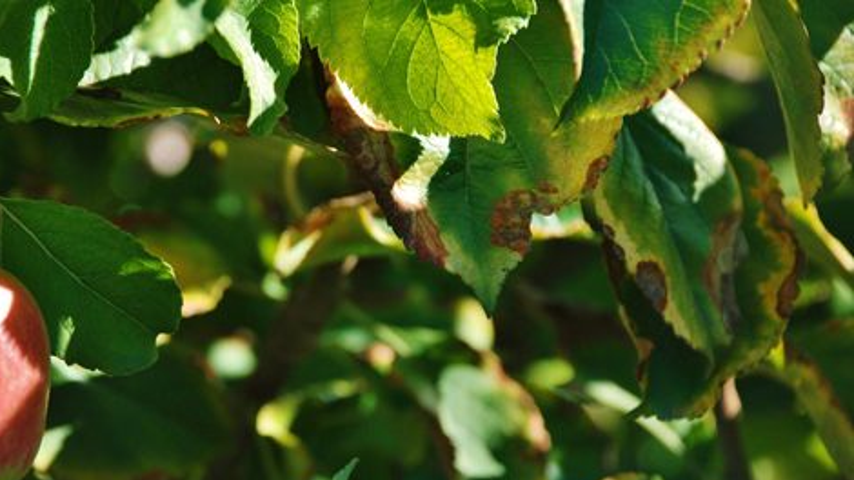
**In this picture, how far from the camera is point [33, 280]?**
approximately 78.5 cm

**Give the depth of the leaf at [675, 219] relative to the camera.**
approximately 87.6 cm

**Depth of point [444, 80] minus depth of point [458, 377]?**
approximately -30.2 cm

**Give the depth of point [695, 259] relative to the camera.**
approximately 87.3 cm

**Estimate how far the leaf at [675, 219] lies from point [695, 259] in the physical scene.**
approximately 1.5 cm

